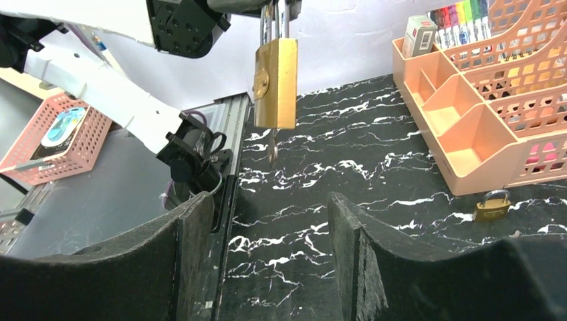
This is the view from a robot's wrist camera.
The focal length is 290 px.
Measured sideways from the fingers, the position of the orange organiser @ x=493, y=130 is 29.1 cm to the right.
With respect to the gripper tips, the lateral displacement of the small padlock @ x=491, y=210 is 26.5 cm to the right.
The straight-line distance between the gripper tips and the brass lock @ x=274, y=89 is 5.4 cm.
The axial distance from the jaws to the small padlock @ x=491, y=210 is 9.7 cm.
